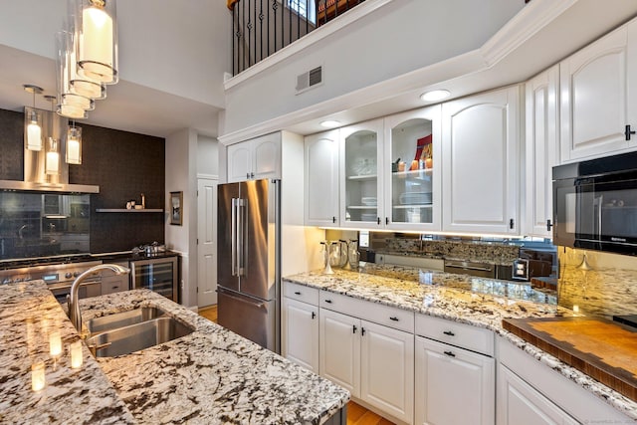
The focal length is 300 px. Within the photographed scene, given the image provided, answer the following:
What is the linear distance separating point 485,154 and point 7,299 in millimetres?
2763

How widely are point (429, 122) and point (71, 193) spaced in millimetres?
4452

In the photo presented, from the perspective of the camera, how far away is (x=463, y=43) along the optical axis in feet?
5.65

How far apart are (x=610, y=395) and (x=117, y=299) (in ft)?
8.47

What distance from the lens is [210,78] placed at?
3.35 meters

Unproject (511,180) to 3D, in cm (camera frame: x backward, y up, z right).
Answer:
(-183, 19, 116)

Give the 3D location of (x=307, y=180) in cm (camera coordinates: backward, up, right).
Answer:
(-299, 31, -11)

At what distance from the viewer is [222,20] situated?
3473mm

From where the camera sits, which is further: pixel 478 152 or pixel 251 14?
pixel 251 14

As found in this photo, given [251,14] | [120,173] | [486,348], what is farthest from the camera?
[120,173]

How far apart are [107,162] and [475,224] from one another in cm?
484

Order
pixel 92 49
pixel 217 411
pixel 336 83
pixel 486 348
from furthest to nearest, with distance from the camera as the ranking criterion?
1. pixel 336 83
2. pixel 486 348
3. pixel 92 49
4. pixel 217 411

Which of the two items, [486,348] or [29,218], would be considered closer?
[486,348]

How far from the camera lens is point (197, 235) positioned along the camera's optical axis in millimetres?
4578

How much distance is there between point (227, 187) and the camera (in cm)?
315

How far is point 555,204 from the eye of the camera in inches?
61.2

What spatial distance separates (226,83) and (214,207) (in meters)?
2.07

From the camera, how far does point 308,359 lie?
8.50 feet

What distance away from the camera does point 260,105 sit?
3037 millimetres

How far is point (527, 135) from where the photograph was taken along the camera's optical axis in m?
1.76

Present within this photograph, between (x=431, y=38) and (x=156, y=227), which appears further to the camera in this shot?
(x=156, y=227)

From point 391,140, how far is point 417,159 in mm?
258

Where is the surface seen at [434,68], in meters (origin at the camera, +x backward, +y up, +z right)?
(-1.78, 0.85, 0.68)
